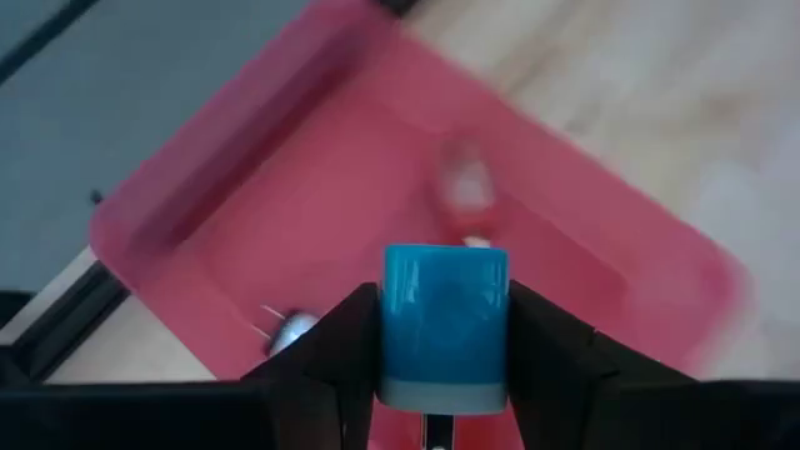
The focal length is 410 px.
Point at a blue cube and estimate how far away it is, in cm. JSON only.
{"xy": [444, 324], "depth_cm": 8.2}
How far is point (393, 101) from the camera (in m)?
0.272
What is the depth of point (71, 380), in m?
0.241
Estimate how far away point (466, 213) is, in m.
0.204
